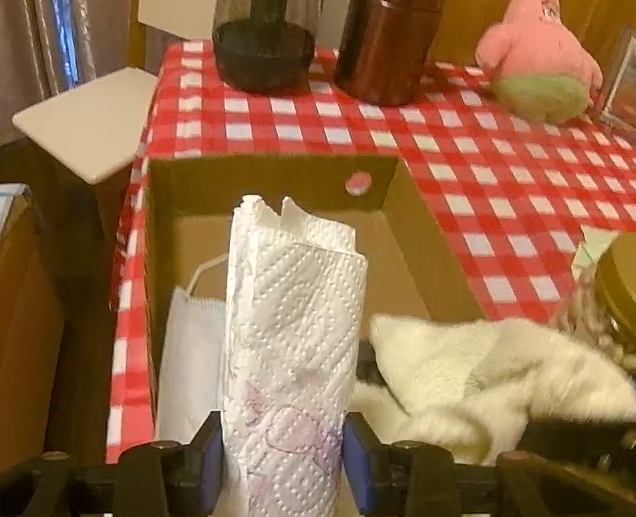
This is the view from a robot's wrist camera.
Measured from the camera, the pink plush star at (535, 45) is 59 cm away.
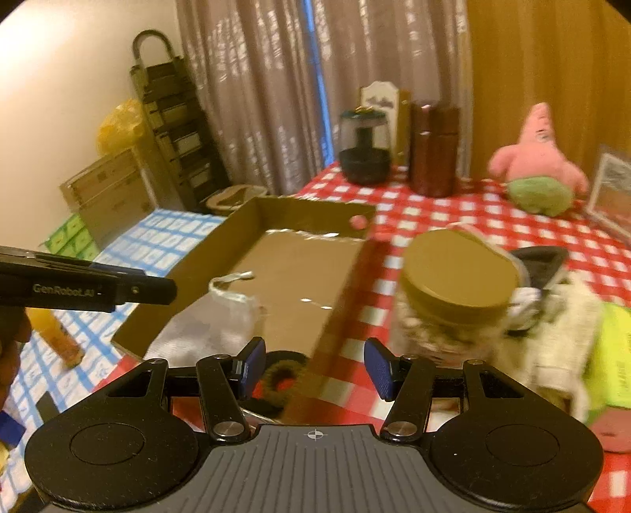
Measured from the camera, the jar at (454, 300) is 17 cm away.
